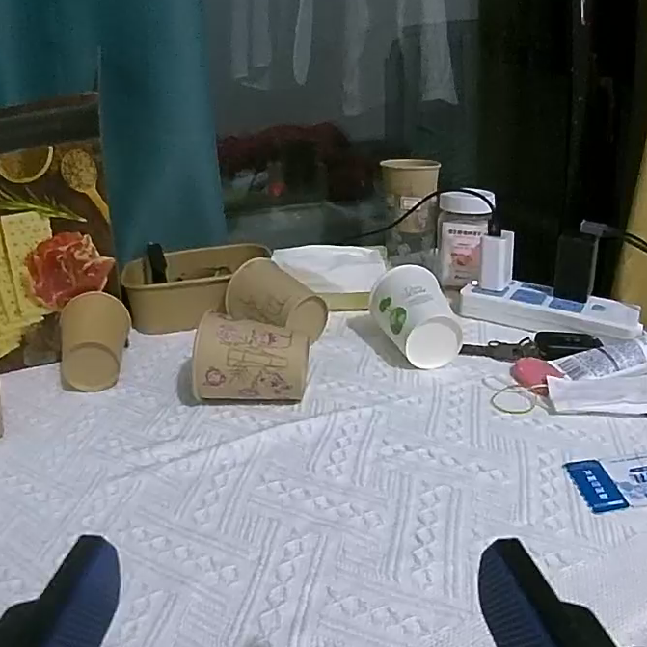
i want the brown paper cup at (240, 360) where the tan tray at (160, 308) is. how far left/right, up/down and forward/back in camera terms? 9.9 cm to the left, 6.1 cm up, 15.5 cm forward
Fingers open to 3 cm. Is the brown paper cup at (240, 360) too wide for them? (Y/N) Y
